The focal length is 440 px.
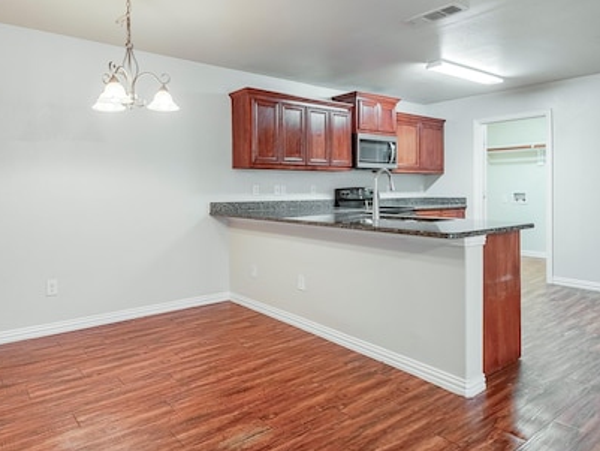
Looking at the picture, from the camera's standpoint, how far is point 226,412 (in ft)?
8.11

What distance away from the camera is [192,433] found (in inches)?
88.9

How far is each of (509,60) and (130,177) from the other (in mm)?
3963

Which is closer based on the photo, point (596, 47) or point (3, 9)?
point (3, 9)

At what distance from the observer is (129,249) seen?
4019 millimetres

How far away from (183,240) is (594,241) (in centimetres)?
465

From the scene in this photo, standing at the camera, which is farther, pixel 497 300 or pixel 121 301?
pixel 121 301

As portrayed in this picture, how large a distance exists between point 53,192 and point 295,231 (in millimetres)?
2109

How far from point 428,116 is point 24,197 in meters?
5.68

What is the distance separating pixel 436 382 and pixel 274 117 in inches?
118

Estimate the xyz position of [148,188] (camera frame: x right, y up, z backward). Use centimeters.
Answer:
(-148, 37, -411)

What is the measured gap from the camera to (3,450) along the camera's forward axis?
6.77 ft

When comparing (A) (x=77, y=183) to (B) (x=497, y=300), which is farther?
(A) (x=77, y=183)

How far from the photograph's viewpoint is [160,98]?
9.01 feet

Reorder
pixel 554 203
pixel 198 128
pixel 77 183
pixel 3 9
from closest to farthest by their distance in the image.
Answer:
pixel 3 9 < pixel 77 183 < pixel 198 128 < pixel 554 203

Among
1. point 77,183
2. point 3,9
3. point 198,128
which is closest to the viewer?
point 3,9

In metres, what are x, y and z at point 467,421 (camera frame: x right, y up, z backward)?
(0.87, -1.02, -2.44)

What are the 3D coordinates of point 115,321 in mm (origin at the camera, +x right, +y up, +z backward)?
(-1708, -876, -3960)

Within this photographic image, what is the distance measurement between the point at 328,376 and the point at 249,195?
248cm

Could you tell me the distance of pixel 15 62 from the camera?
3.29 meters

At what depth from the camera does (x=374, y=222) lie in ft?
10.4

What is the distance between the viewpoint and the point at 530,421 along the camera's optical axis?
2465 millimetres

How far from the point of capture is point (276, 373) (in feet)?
9.77
